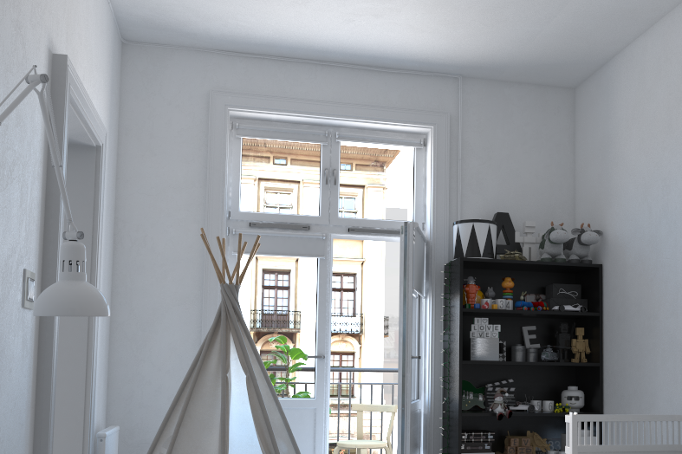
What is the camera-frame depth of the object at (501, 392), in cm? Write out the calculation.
Edge pixels: (485, 396), (515, 392)
Actual size parallel to the image plane ≈ 18.6 cm
Size in pixels = sqrt((515 - 485)^2 + (396 - 392)^2) = 30 px
Focal length ≈ 770 px
Distance from the camera = focal length * actual size / size in pixels = 770 * 18.6 / 30 = 477.4 cm
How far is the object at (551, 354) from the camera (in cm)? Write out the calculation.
Edge pixels: (525, 353), (570, 353)
Actual size parallel to the image plane ≈ 27.6 cm
Size in pixels = 570 - 525 = 45 px
Distance from the camera = focal length * actual size / size in pixels = 770 * 27.6 / 45 = 472.3 cm
